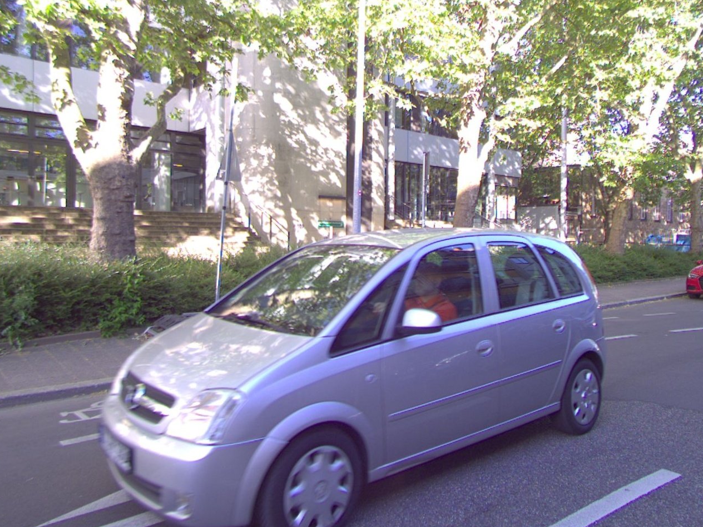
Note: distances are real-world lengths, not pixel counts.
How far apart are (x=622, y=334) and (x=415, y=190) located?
24.0m

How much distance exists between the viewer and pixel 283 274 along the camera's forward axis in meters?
4.14

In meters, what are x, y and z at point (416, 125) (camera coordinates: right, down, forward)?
(3.62, -7.44, 30.70)

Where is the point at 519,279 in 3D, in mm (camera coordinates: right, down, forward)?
(1394, 127, 4627)

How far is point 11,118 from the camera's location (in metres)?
21.9

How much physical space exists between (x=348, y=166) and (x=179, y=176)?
7908mm

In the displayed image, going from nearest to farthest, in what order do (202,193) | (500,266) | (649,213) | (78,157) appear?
1. (500,266)
2. (78,157)
3. (202,193)
4. (649,213)

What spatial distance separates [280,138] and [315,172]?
1.83 m

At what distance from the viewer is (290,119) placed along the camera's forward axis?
63.0 feet

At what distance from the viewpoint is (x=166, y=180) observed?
22.3 m

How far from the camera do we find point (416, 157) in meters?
30.4

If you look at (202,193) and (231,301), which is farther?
(202,193)

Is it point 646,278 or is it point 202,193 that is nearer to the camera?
point 646,278

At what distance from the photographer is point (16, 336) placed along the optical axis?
278 inches

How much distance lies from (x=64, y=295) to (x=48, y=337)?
56 cm

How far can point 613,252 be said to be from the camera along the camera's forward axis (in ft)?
63.9

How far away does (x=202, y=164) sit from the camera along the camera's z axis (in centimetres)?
2250

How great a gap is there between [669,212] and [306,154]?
181 ft

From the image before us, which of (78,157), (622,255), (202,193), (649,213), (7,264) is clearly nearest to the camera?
(7,264)

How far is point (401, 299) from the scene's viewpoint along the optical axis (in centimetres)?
458

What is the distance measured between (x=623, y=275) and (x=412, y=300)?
666 inches

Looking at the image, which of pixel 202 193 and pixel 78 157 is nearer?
pixel 78 157

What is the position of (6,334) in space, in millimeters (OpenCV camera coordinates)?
(-4411, 879, 7054)
